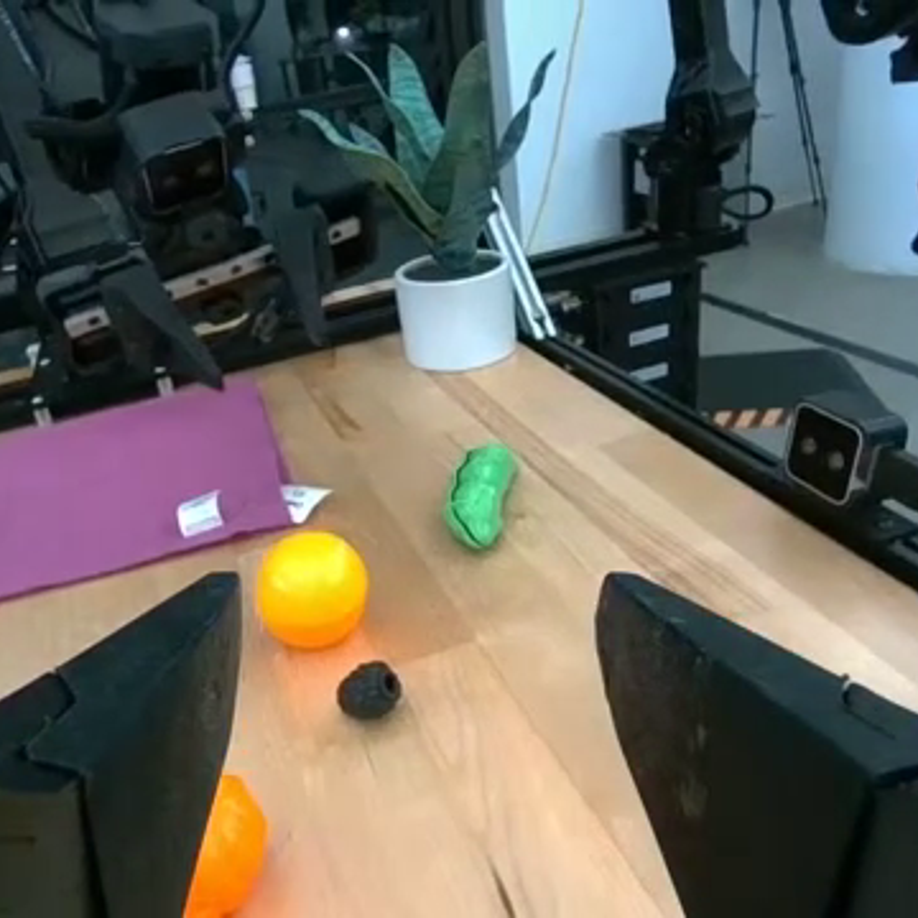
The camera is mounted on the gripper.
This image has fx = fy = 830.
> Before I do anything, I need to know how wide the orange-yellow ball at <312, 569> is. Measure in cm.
5.1
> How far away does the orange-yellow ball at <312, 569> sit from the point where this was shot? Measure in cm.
37.9
